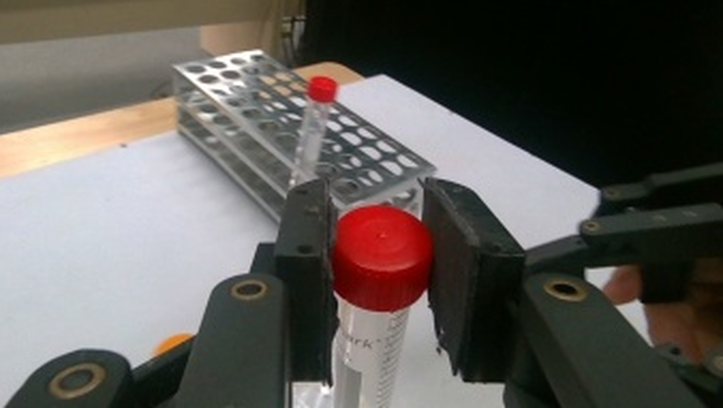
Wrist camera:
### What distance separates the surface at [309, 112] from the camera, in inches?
12.7

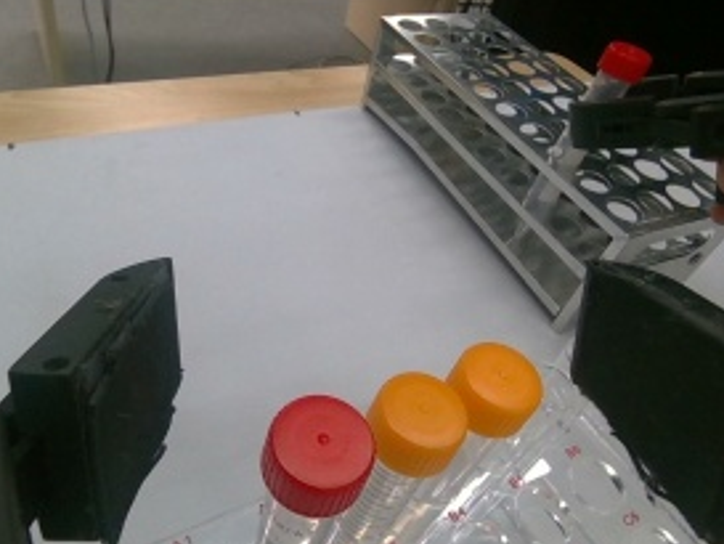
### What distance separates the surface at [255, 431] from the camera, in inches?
9.6

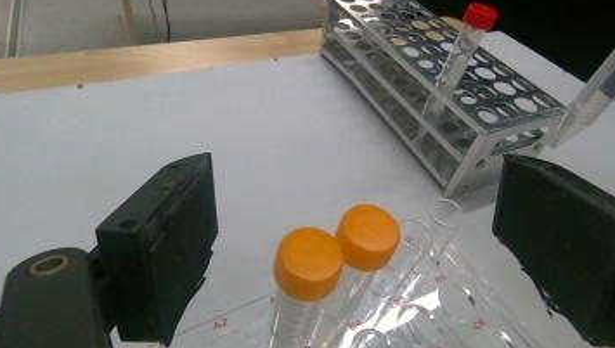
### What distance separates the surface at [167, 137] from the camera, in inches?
12.6

